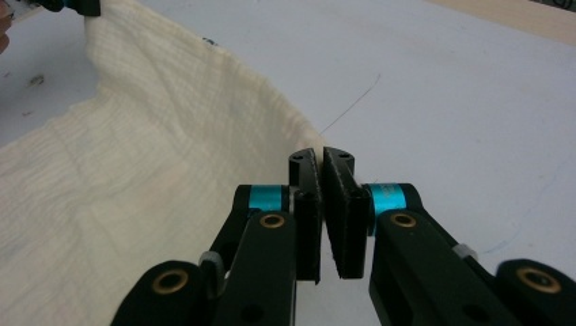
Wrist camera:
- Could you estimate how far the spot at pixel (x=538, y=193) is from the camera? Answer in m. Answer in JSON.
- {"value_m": 0.168}
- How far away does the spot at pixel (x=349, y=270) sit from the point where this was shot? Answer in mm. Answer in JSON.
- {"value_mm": 84}
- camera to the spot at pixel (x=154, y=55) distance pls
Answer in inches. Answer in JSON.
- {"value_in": 9.0}
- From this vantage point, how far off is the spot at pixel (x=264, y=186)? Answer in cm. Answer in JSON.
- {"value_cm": 9.0}
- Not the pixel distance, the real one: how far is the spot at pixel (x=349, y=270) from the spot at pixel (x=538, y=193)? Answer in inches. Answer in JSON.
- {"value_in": 6.0}
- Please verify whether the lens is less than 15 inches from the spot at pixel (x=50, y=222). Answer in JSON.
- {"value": true}
